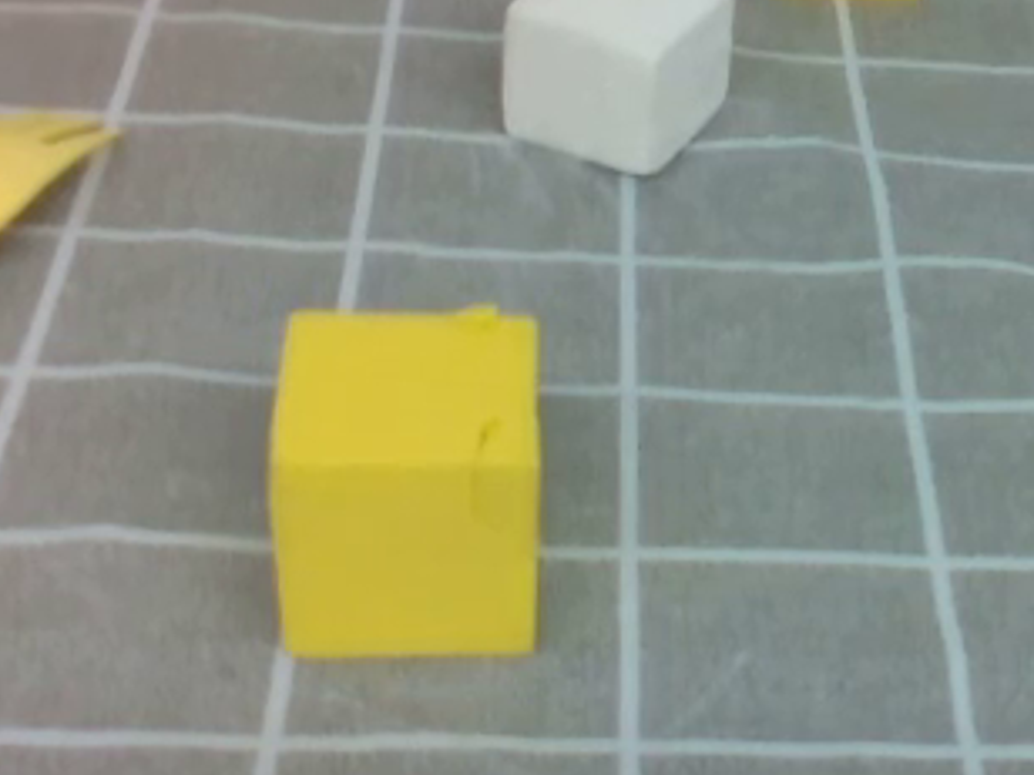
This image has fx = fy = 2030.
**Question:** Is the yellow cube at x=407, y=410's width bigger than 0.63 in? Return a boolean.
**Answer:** true

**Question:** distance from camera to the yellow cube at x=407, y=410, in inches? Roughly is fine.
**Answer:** 11

